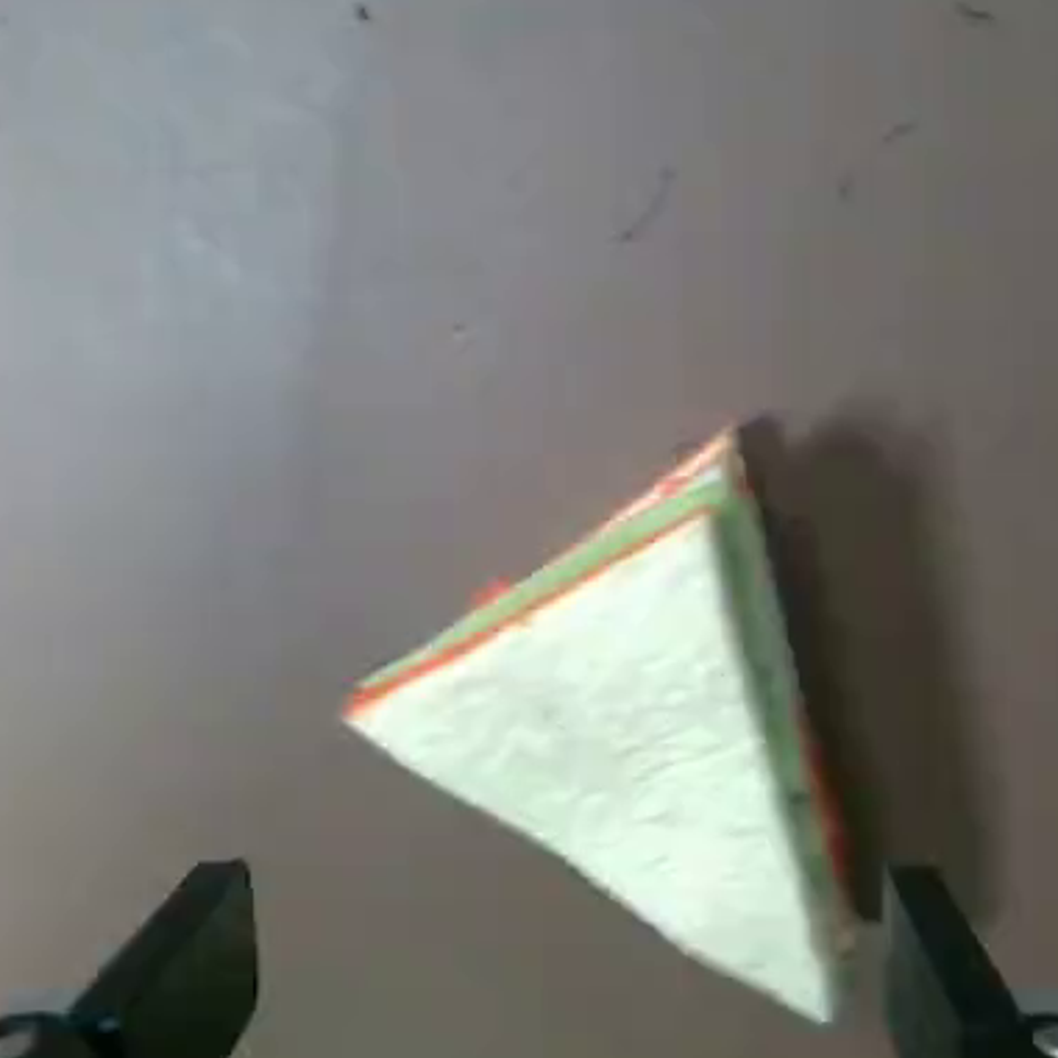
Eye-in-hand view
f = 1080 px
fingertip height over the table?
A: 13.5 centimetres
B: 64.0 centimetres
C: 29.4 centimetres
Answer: A: 13.5 centimetres
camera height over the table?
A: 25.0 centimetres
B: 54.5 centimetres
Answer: A: 25.0 centimetres
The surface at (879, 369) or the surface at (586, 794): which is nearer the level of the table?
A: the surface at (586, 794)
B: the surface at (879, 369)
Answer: B: the surface at (879, 369)
